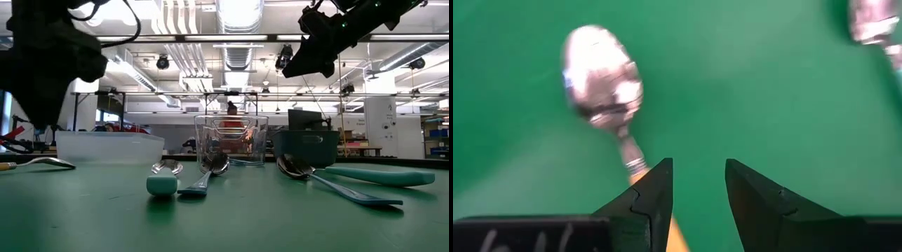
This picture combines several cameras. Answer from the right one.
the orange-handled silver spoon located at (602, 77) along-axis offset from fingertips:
0.024 meters
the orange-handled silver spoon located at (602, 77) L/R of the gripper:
left
